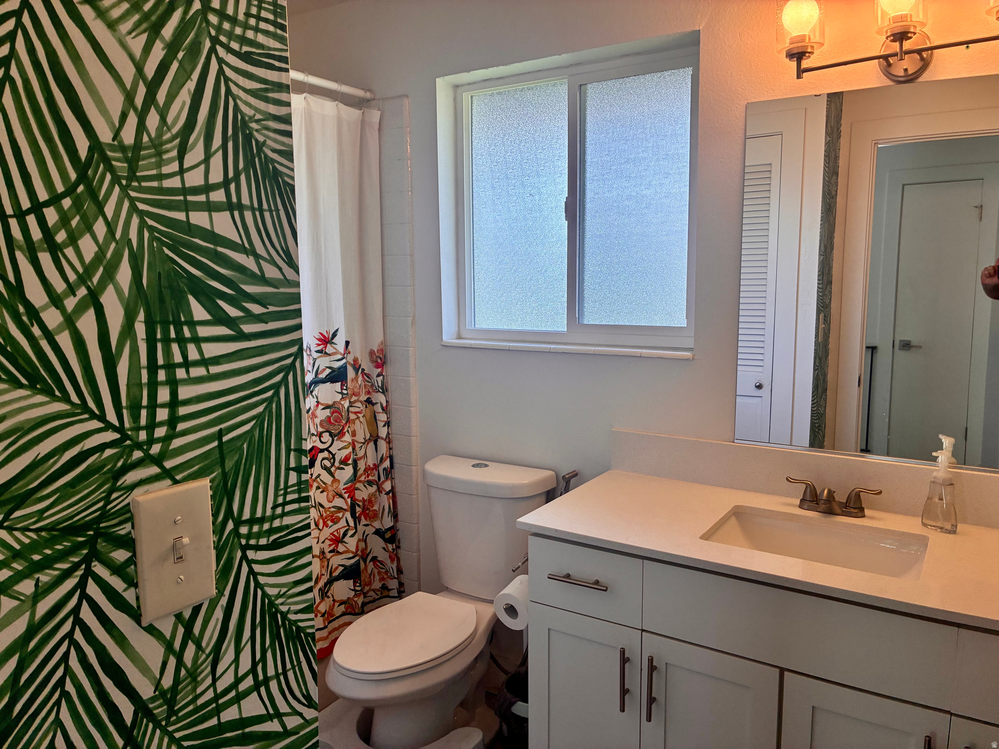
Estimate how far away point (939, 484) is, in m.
1.721
